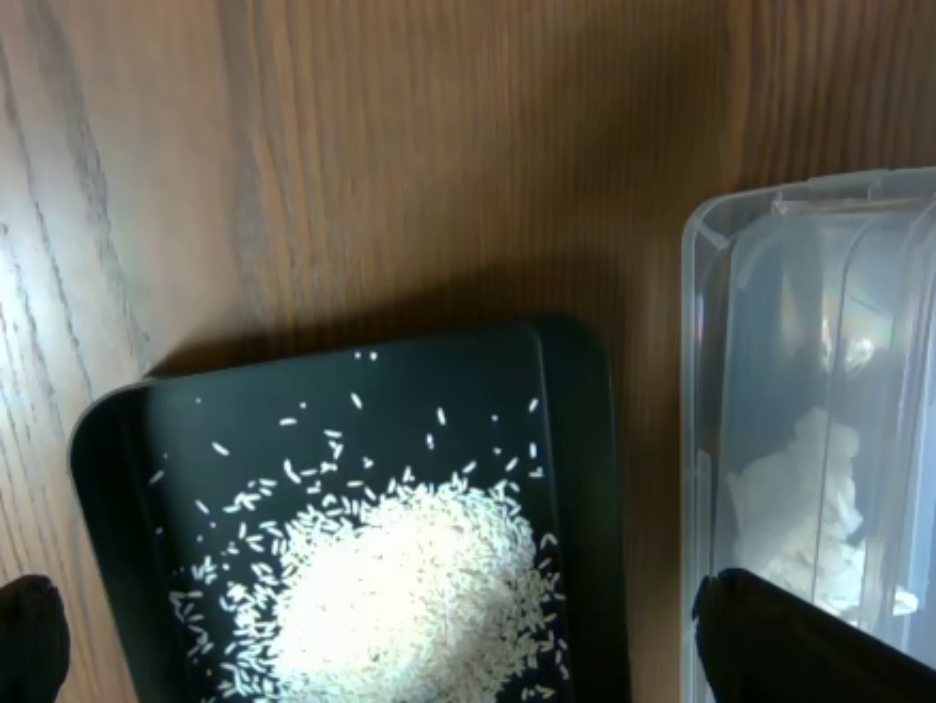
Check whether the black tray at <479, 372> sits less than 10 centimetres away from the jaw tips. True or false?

False

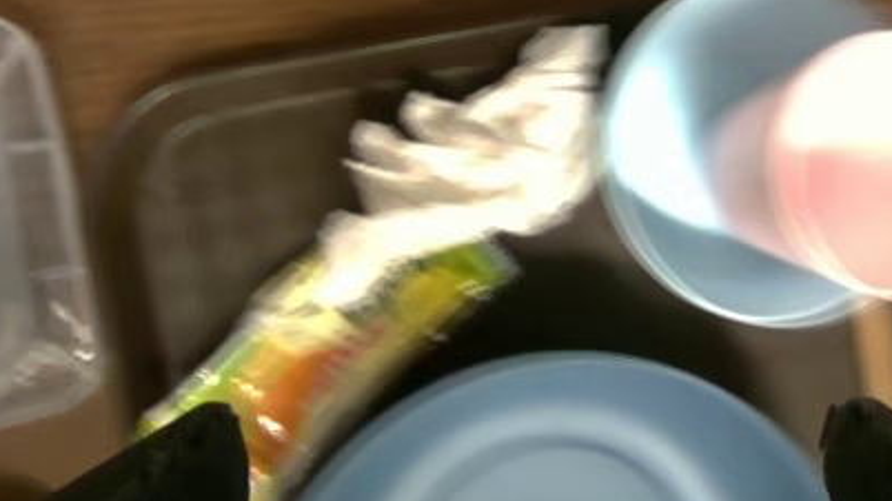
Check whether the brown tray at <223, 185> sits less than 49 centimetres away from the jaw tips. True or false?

True

